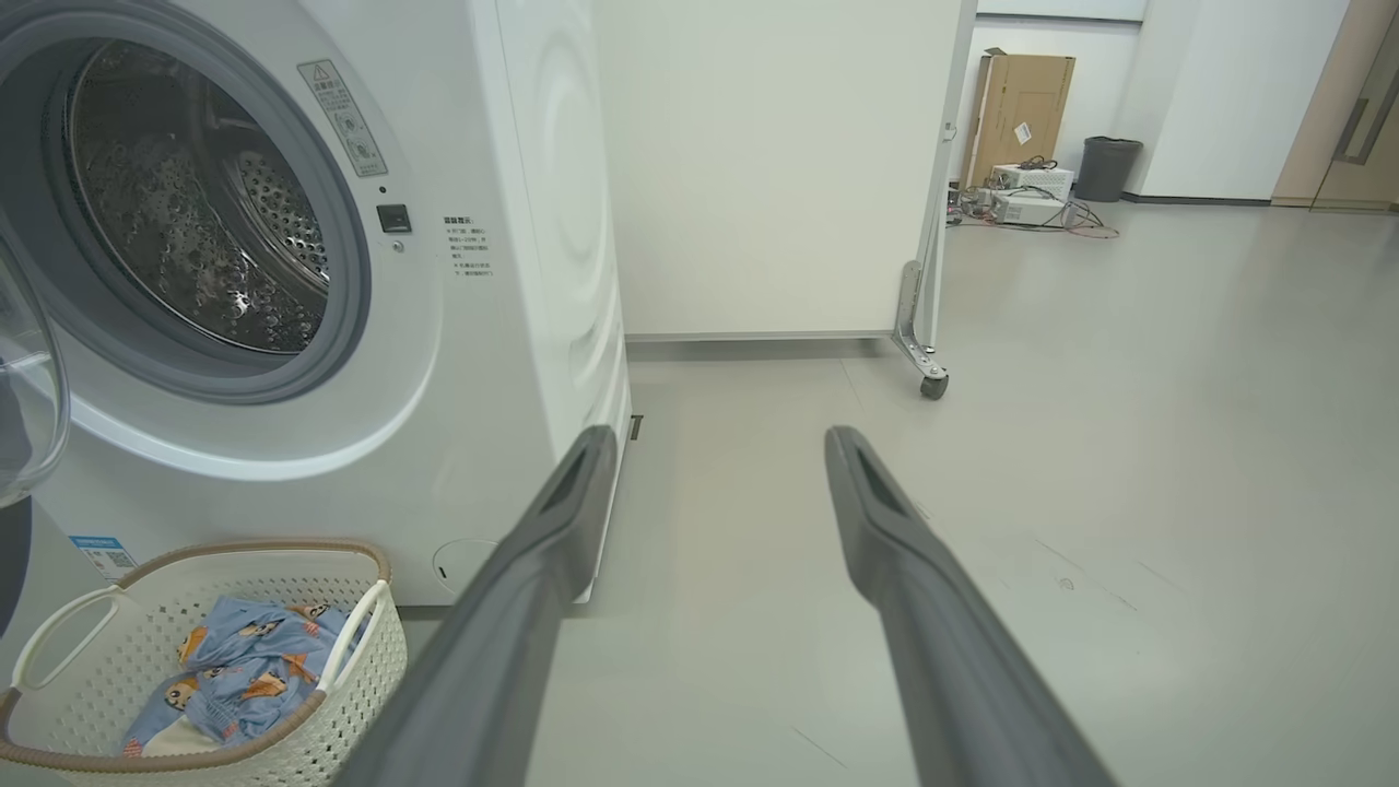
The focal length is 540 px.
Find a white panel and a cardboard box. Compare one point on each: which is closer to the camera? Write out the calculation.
White panel: pixel (765, 164), depth ≈ 96.6 cm
Cardboard box: pixel (1027, 104), depth ≈ 252.2 cm
Depths: 96.6 < 252.2
Closer to the camera: white panel
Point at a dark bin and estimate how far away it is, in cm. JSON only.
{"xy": [1113, 166], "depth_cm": 244.5}
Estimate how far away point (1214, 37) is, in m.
2.047
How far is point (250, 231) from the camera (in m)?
0.708
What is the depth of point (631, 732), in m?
0.530
